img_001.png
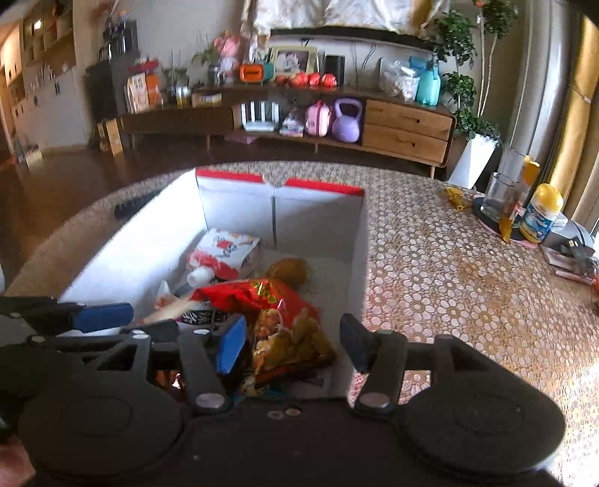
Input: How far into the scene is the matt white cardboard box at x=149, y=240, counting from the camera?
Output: About 0.26 m
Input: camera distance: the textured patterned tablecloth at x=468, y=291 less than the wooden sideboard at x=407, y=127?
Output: Yes
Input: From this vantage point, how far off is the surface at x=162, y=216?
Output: About 0.27 m
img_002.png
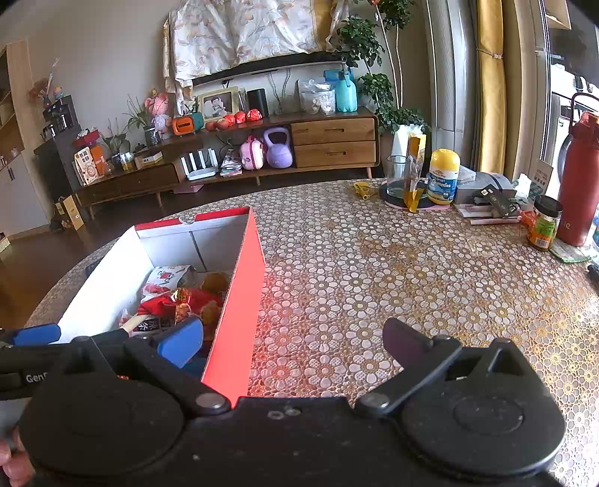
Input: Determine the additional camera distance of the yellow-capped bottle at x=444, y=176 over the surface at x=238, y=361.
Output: About 0.21 m
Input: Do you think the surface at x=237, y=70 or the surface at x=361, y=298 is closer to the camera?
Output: The surface at x=361, y=298
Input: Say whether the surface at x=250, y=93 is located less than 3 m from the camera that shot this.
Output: Yes
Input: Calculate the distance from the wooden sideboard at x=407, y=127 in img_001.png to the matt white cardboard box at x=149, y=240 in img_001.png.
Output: About 1.46 m
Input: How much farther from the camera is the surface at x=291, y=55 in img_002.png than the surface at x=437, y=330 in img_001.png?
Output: 1.14 m
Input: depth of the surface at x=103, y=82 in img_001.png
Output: About 1.58 m
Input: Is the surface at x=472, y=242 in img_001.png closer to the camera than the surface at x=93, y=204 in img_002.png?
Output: Yes
